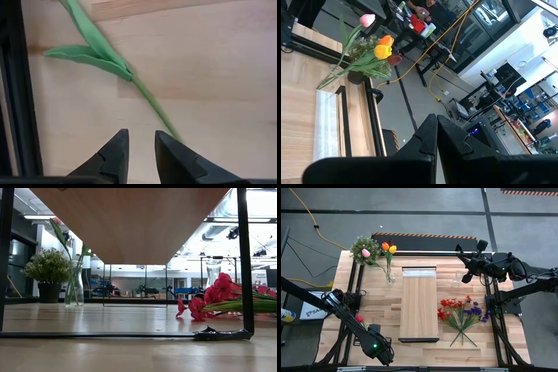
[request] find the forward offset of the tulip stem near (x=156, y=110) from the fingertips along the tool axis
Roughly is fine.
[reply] approx. 7 cm
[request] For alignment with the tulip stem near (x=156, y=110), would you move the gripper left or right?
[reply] right
